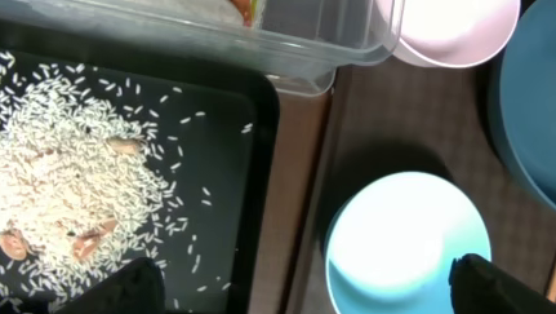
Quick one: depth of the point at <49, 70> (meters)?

About 0.286 m

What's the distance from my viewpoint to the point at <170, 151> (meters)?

About 0.299 m

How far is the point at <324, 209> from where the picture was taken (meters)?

About 0.318 m

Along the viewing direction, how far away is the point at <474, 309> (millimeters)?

About 87 mm

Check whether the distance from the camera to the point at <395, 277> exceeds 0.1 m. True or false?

True

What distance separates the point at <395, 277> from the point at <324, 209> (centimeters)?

About 7.6 cm

